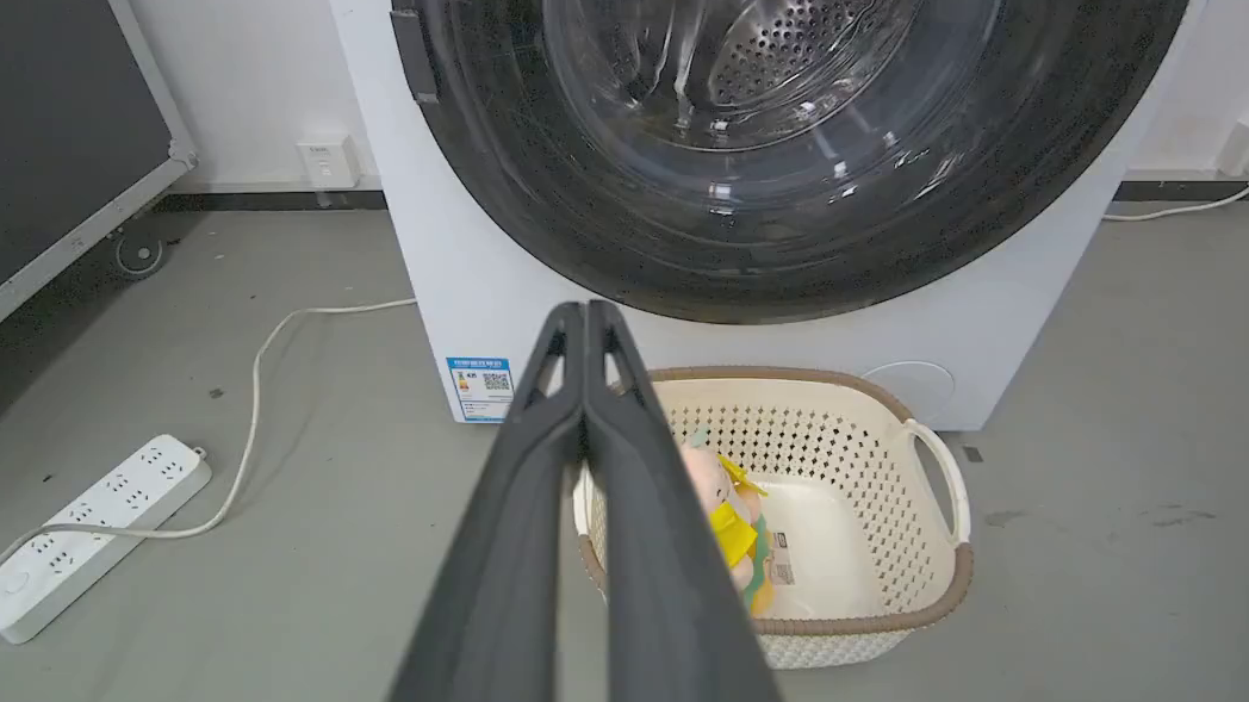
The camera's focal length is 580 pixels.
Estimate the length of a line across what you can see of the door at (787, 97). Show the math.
True span ≈ 48.2 cm
Endpoints: (414, 97), (1139, 97)
Span in pixels = 1139 − 414 = 725 px
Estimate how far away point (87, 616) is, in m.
0.58
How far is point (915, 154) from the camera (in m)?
0.44
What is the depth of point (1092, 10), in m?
0.35
